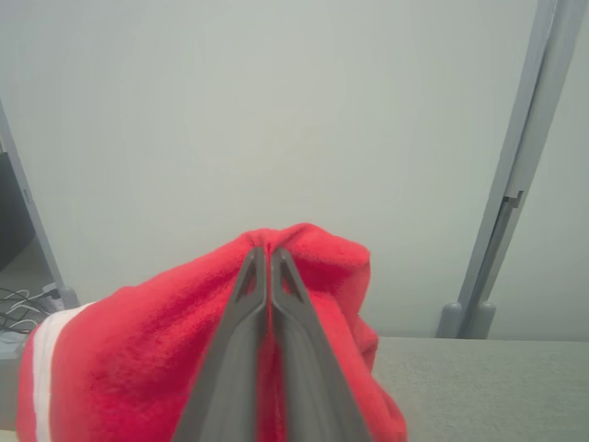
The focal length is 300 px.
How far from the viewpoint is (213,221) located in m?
0.635

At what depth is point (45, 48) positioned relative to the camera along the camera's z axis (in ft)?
1.671

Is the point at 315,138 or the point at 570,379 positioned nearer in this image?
the point at 570,379

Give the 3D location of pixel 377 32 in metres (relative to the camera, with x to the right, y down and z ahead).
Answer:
(0.132, -0.302, 0.500)

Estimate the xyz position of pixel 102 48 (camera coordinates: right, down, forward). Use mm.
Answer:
(-339, -305, 512)

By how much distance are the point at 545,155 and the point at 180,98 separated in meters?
0.671

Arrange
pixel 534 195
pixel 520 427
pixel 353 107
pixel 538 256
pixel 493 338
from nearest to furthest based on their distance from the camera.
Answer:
pixel 520 427 → pixel 353 107 → pixel 534 195 → pixel 538 256 → pixel 493 338

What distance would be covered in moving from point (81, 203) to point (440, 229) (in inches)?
30.02

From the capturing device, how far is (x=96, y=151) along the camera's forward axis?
583 mm

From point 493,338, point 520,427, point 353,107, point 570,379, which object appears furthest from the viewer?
point 493,338

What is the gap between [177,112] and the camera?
1.816 feet

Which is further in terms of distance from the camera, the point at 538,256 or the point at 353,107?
the point at 538,256

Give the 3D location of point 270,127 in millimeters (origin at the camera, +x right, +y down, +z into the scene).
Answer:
(-44, -171, 561)

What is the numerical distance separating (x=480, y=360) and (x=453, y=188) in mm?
324

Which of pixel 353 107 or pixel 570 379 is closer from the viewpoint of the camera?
pixel 570 379

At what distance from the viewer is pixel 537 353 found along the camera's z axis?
0.396 m

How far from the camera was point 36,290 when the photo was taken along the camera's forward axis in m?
1.129

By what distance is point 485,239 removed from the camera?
637 mm

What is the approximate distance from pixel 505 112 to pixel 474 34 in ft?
0.458

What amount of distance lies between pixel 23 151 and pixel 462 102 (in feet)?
2.805

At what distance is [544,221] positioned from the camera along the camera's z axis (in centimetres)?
61.6

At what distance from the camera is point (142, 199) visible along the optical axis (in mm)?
623

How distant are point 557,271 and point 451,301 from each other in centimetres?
22.0
